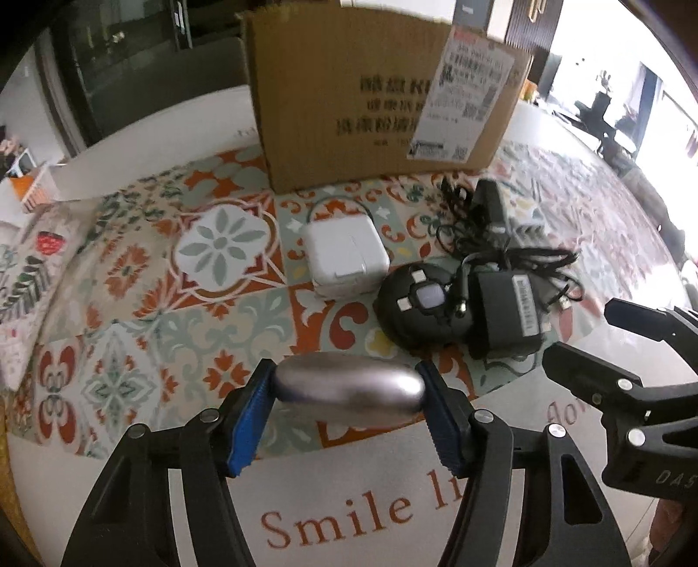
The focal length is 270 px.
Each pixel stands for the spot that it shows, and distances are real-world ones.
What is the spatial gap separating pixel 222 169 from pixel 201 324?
0.170 metres

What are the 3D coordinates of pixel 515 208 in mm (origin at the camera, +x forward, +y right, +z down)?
(227, 176, -91)

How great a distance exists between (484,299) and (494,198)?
107mm

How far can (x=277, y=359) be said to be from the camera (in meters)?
0.148

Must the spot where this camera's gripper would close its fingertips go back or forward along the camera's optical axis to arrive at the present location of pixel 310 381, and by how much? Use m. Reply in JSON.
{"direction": "back", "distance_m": 0.038}

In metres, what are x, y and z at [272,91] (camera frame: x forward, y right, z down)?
(0.125, -0.046, -0.127)

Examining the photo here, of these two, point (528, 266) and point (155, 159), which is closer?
point (528, 266)

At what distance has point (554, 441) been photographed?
55 mm

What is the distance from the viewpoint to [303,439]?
0.127m

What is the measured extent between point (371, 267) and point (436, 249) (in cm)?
7.0

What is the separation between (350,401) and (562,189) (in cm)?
40.2

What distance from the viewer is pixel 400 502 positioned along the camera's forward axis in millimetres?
112

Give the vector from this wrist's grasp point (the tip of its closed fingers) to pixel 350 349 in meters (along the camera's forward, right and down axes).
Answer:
(0.023, 0.003, -0.004)

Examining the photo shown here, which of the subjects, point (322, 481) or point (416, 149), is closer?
point (322, 481)

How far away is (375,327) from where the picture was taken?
160 mm

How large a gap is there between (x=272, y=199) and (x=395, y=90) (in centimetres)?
13.2

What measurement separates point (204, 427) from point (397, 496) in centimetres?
10.8

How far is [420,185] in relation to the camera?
0.746 ft

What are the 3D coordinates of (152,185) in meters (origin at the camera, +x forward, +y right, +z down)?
(0.225, -0.218, -0.126)

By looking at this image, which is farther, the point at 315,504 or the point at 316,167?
the point at 316,167

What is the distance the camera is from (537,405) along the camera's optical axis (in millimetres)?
137

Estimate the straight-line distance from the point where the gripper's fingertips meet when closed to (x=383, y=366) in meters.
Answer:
0.036

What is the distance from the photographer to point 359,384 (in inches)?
3.61

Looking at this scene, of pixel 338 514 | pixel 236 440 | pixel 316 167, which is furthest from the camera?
pixel 316 167

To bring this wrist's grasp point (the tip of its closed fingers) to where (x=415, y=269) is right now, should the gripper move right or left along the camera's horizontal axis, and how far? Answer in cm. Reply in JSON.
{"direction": "right", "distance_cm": 4.0}

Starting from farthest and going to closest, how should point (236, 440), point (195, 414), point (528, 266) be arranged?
point (528, 266), point (195, 414), point (236, 440)

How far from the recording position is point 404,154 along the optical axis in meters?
0.203
